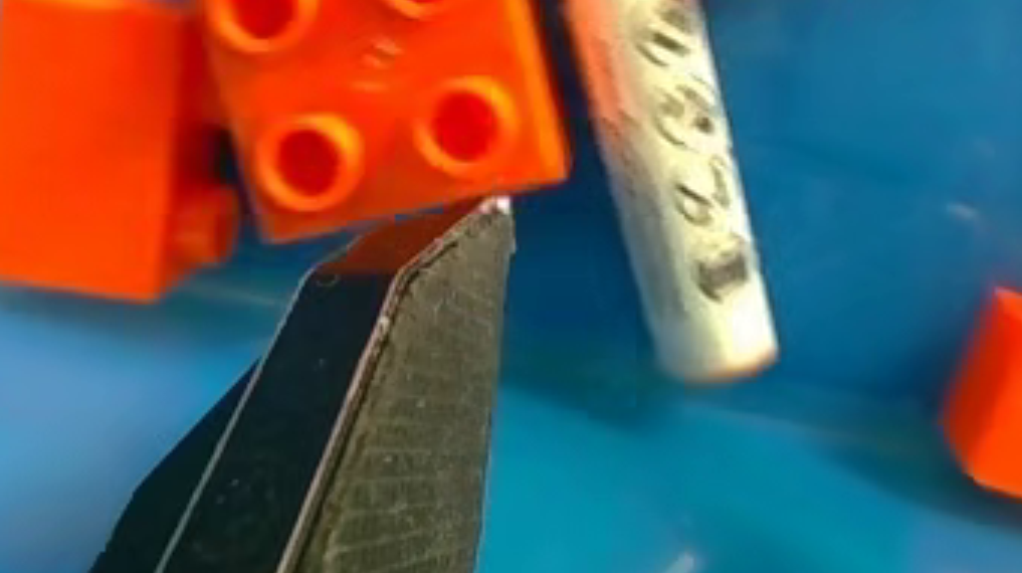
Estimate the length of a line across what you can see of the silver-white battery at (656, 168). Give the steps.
Real span ≈ 1.4 cm
Endpoints: (611, 180), (731, 149)
Apparent span = √((731 - 611)² + (180 - 149)²) = 124 px
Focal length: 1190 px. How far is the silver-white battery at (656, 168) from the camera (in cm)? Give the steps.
Distance from the camera = focal length × real span / apparent span = 1190 × 1.4 / 124 = 13.4 cm
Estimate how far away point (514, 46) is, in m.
0.12
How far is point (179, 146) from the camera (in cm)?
12.3
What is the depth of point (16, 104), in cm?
11.8
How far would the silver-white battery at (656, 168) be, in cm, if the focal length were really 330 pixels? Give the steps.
Distance from the camera = focal length × real span / apparent span = 330 × 1.4 / 124 = 3.7 cm
